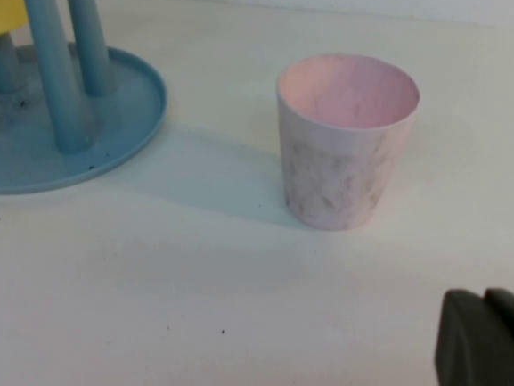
[request] Imagine looking back at the camera from the far side of the scene. Would the yellow cup near <4, 13> be on your left or right compared to the pink cup near <348, 105>?
[reply] right
[request] If the robot finishes with the pink cup near <348, 105> and moves on to the yellow cup near <4, 13>, is its sideways motion in the image to the right or left?
[reply] left
